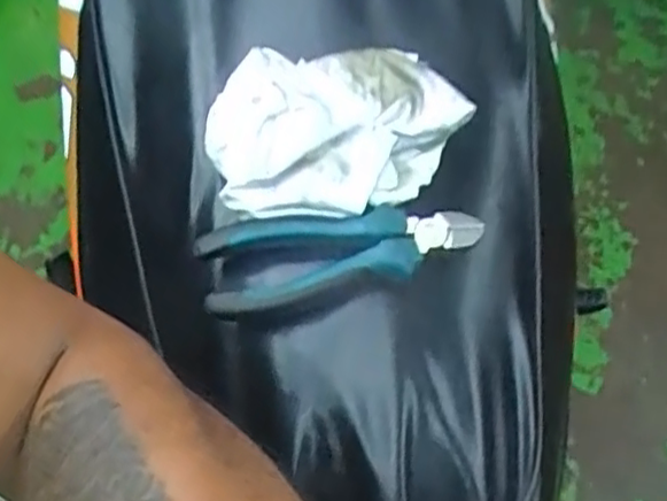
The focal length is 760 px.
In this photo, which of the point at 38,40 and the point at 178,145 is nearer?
the point at 178,145

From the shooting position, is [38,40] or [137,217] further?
[38,40]

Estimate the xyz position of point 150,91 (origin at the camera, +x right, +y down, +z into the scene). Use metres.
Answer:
(-0.114, -0.099, 0.473)

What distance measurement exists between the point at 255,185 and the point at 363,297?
82mm

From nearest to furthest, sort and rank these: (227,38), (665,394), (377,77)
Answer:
(377,77) → (227,38) → (665,394)

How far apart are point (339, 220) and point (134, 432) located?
184mm

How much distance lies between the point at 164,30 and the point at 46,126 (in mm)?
1205

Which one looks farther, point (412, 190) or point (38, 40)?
point (38, 40)

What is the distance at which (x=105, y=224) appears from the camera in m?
0.485

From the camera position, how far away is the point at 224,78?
46.8 centimetres

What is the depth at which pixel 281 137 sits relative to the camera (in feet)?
1.350

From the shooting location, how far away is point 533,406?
1.430 feet

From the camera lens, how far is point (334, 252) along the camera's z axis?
406 millimetres

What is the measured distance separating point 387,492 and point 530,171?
0.231 m

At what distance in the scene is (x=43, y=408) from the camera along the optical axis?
0.274 metres

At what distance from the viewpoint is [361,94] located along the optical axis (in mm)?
424

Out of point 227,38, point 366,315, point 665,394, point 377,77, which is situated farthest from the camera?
point 665,394

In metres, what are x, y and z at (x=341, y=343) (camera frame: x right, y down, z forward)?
(0.004, 0.047, 0.384)

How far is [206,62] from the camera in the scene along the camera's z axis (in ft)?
1.596

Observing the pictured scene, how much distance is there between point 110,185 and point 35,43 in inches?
51.20

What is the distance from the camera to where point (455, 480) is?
39.3 cm

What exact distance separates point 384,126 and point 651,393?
1190 mm

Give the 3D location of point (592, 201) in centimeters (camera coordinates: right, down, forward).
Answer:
(56.1, -10.5, 163.2)
